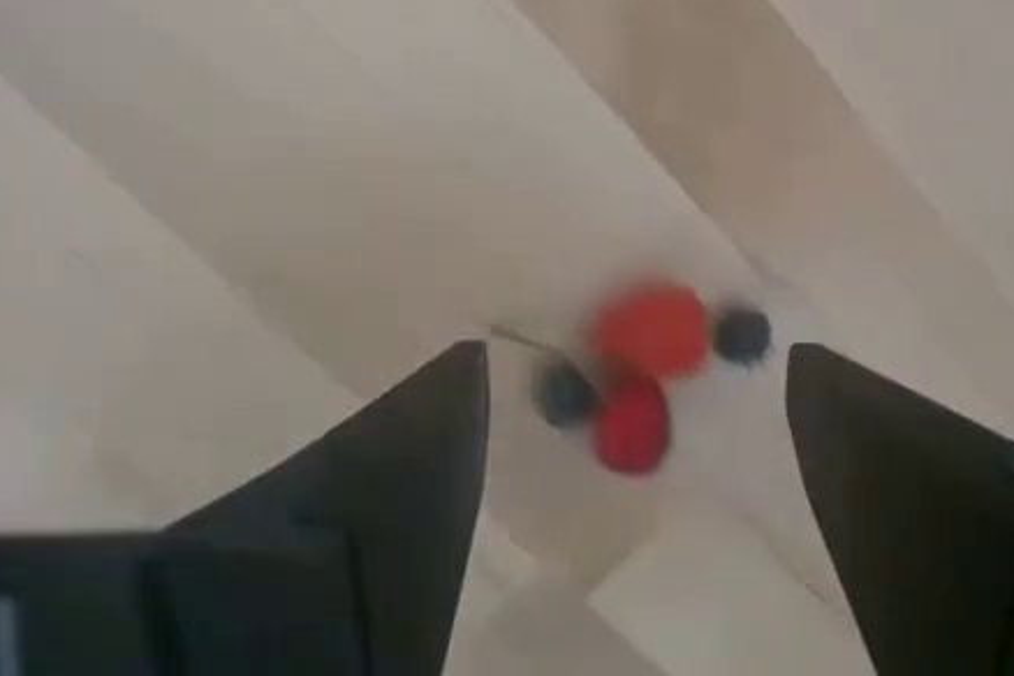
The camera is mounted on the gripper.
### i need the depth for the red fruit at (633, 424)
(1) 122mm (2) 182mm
2

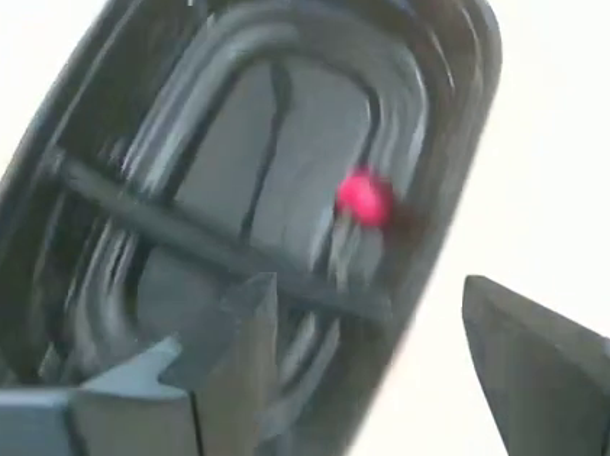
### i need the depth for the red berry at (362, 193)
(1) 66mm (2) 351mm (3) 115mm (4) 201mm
4

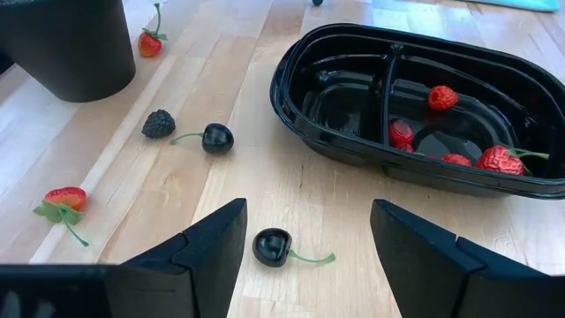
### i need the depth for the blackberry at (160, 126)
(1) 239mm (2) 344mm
1

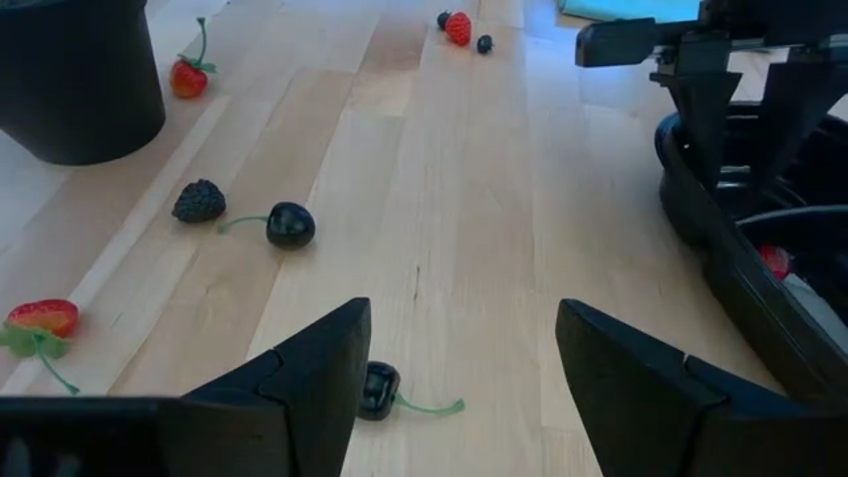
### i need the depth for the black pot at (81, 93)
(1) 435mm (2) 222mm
2

